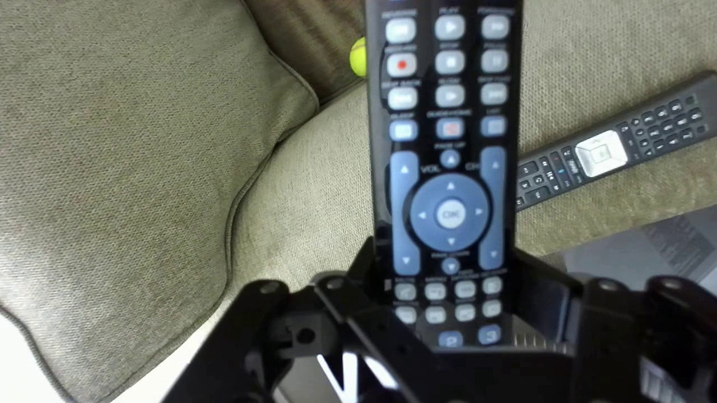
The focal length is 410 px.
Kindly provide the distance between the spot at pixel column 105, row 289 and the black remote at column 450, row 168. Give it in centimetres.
That's roughly 43.6 cm.
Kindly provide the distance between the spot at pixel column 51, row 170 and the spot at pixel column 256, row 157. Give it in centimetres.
That's roughly 22.5 cm.
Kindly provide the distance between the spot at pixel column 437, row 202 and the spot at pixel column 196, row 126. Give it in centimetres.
That's roughly 42.0 cm.
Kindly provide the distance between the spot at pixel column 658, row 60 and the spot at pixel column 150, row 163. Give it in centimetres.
That's roughly 49.9 cm.
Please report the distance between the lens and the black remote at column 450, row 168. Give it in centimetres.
The camera is 13.9 cm from the black remote at column 450, row 168.
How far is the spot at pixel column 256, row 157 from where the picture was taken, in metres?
That's 0.555 m.
